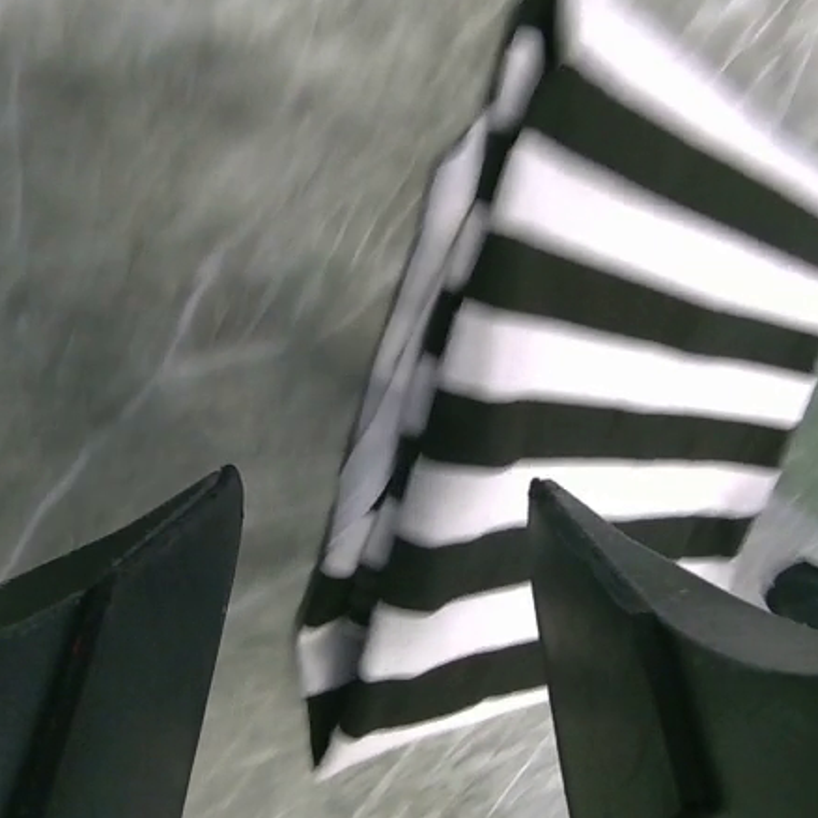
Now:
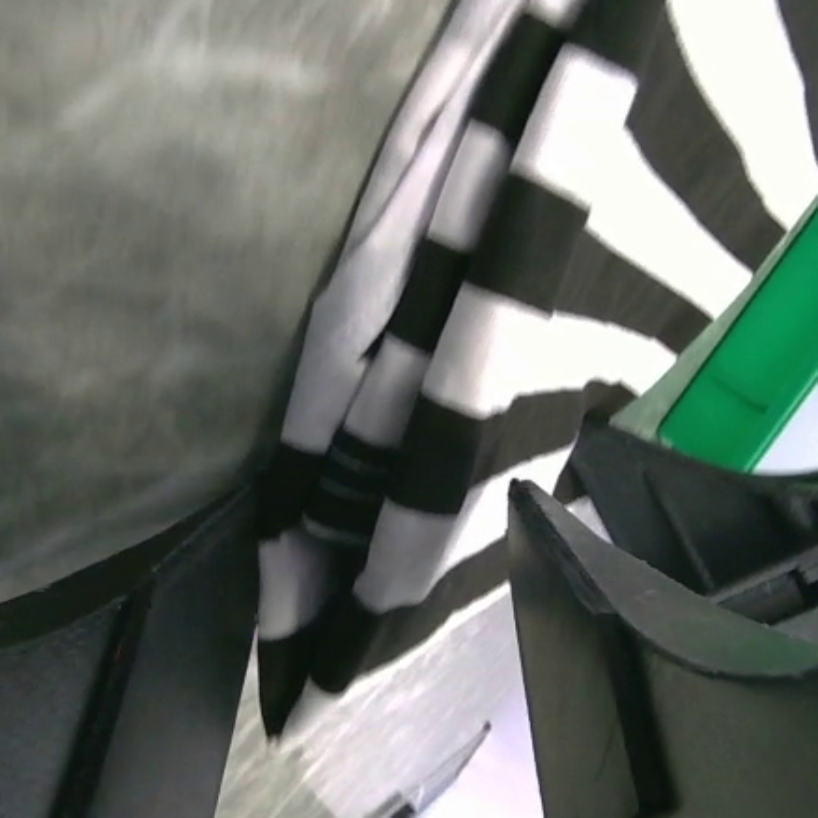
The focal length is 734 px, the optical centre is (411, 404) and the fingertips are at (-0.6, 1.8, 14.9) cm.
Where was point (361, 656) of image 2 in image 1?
[366, 715]
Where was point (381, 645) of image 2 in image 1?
[383, 709]
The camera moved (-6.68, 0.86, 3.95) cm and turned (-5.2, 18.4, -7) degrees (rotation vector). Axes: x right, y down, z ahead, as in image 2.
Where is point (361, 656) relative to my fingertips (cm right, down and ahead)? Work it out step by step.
Same point in image 1: (366, 715)
Lens distortion: small
Corrected for the turn = (366, 715) rotated by (5.2, -18.4, 7) degrees = (85, 638)
Parallax in x = 85 - 361 = -276 px
Pixels from centre = 85 - 411 = -326 px
Depth = (focal length * move right - pixels from centre * move ahead) / parallax = (734 * (-6.68) - (-326) * 3.95) / (-276) = (-4903.12 - (-1287.7)) / (-276) = -3615.42 / (-276) = 13.1 cm
Right of the camera = (x - centre x) * depth / focal length = (361 - 411) * 13.1 / 734 = -0.9 cm
Down from the camera = (y - centre y) * depth / focal length = (656 - 404) * 13.1 / 734 = 4.5 cm
From the fingertips = (right, down, depth) - fingertips = (-0.9, 4.5, 13.1) - (-0.6, 1.8, 14.9) = (-0.3, 2.7, -1.8) cm
If I closed now, would that point be between the fingertips? maybe
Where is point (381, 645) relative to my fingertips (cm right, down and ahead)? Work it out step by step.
Same point in image 1: (383, 709)
Lens distortion: small
Corrected for the turn = (383, 709) rotated by (5.2, -18.4, 7) degrees = (105, 632)
Parallax in x = 105 - 381 = -276 px
Pixels from centre = 105 - 411 = -306 px
Depth = (focal length * move right - pixels from centre * move ahead) / parallax = (734 * (-6.68) - (-306) * 3.95) / (-276) = (-4903.12 - (-1208.7)) / (-276) = -3694.42 / (-276) = 13.4 cm
Right of the camera = (x - centre x) * depth / focal length = (381 - 411) * 13.4 / 734 = -0.5 cm
Down from the camera = (y - centre y) * depth / focal length = (645 - 404) * 13.4 / 734 = 4.4 cm
From the fingertips = (right, down, depth) - fingertips = (-0.5, 4.4, 13.4) - (-0.6, 1.8, 14.9) = (0.1, 2.6, -1.5) cm
If I closed now, would that point be between the fingertips? maybe
